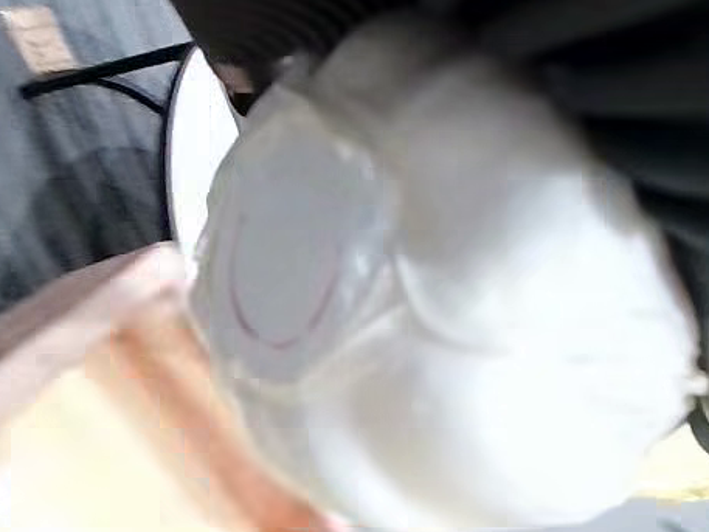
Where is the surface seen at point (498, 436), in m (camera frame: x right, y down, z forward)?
(0.021, 0.025, 0.064)

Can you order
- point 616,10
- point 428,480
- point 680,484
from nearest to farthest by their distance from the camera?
point 616,10 < point 428,480 < point 680,484

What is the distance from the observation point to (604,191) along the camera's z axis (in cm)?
6.0

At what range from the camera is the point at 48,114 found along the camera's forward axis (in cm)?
97.4

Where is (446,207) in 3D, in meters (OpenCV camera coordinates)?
(0.013, -0.008, 0.064)

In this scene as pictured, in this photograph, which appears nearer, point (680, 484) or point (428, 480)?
point (428, 480)

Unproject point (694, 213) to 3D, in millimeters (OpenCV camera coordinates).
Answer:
(43, -7, 56)

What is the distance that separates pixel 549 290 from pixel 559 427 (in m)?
0.02

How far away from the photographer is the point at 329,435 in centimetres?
7.2

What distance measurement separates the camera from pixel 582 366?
64mm

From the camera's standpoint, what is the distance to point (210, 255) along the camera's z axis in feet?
0.29

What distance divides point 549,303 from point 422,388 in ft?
0.07

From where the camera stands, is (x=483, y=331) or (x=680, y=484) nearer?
(x=483, y=331)

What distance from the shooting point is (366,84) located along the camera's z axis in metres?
0.07

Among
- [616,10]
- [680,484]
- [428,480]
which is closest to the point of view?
[616,10]

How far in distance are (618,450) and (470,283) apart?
4.0cm

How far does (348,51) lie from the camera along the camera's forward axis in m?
0.07

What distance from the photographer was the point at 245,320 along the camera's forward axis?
0.08 metres

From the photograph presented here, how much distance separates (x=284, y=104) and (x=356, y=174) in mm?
19

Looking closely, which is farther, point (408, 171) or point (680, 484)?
point (680, 484)

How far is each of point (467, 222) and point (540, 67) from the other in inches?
0.86

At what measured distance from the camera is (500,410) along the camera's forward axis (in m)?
0.06

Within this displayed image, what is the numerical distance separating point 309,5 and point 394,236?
3.8 centimetres
